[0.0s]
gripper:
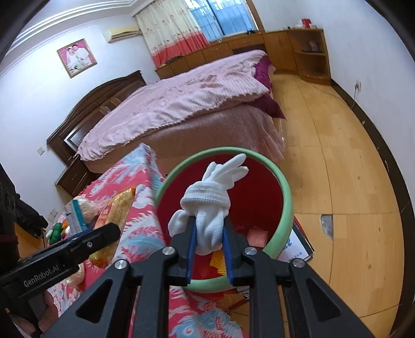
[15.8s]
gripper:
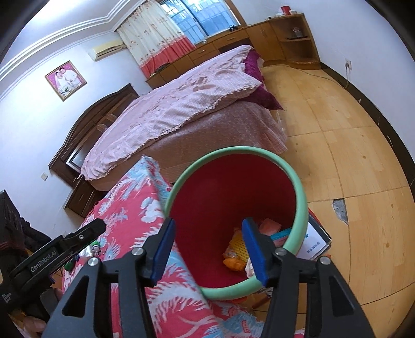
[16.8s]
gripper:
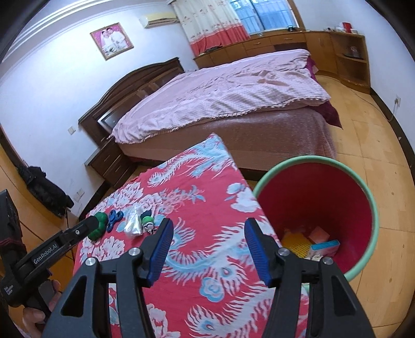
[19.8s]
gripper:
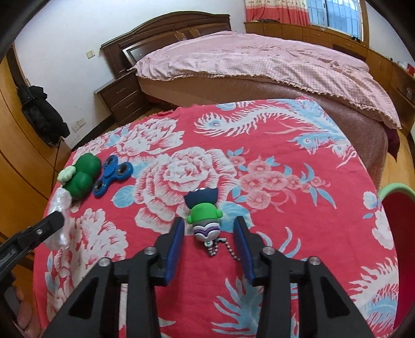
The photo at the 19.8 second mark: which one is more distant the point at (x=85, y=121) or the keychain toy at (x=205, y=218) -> the point at (x=85, y=121)
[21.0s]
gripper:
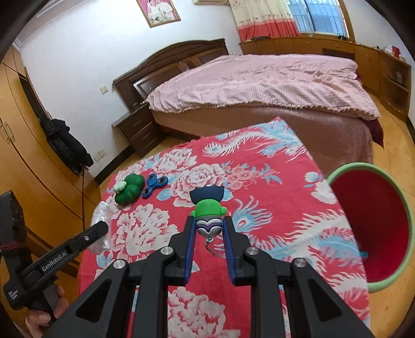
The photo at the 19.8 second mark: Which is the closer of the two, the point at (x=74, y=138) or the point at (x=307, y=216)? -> the point at (x=307, y=216)
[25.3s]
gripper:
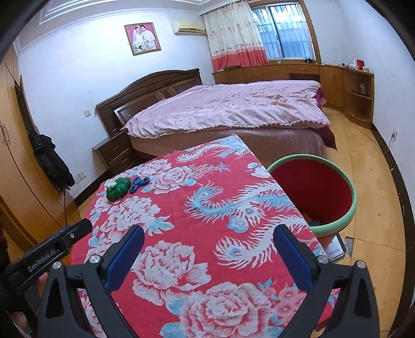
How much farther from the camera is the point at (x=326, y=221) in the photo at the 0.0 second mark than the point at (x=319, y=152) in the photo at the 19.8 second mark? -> 41.4 centimetres
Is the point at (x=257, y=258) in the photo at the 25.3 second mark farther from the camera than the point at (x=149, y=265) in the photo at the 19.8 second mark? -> yes
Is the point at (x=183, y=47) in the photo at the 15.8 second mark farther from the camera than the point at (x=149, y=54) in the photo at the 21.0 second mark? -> yes
